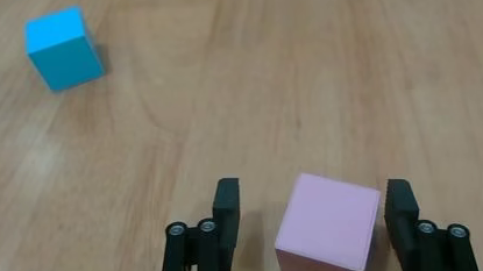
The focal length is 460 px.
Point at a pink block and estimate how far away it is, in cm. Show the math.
Pixel: (328, 223)
Opposite edges: (281, 223), (370, 241)
Size in the image = √((370 − 281)² + (241 − 223)²) = 91 px
Real size ≈ 3.0 cm
Distance from the camera = focal length × real size / size in the image = 460 × 3.0 / 91 = 15.2 cm
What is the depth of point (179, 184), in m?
0.207
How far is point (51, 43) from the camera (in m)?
0.239
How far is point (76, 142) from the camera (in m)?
0.230
